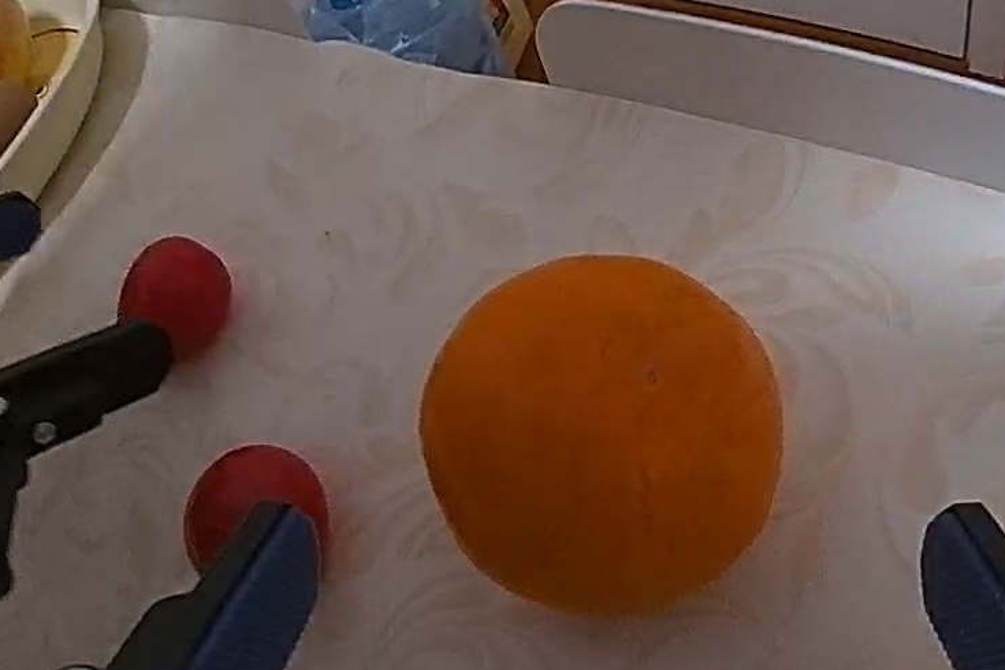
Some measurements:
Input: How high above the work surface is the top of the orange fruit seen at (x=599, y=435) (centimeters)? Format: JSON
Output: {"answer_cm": 4.7}
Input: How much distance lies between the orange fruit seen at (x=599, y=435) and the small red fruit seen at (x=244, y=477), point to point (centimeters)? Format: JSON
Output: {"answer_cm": 8.1}
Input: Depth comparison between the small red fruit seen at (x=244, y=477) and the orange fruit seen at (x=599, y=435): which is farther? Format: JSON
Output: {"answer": "small red fruit"}
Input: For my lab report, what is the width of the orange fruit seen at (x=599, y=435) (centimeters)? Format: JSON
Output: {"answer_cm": 5.8}
